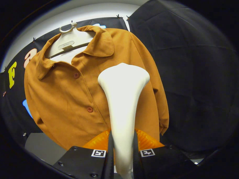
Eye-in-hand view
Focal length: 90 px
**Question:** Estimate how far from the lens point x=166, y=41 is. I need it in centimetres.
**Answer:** 50.1

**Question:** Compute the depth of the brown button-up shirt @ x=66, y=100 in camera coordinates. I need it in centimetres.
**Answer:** 19.6

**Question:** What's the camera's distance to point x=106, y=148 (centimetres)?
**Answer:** 7.4

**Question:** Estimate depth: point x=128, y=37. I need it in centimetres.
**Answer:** 22.5

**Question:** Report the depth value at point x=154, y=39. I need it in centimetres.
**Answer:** 61.5

